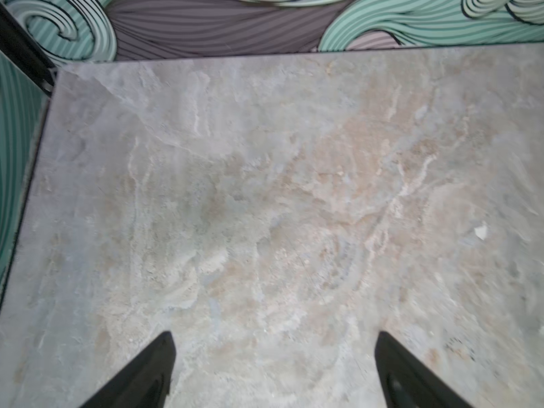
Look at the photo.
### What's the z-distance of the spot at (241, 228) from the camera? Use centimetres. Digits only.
27.5

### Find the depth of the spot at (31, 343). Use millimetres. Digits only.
225

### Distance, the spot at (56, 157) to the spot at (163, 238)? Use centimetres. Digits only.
17.8

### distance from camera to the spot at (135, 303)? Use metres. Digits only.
0.242

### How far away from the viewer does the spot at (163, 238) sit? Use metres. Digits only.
0.267

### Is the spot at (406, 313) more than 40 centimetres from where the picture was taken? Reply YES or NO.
NO

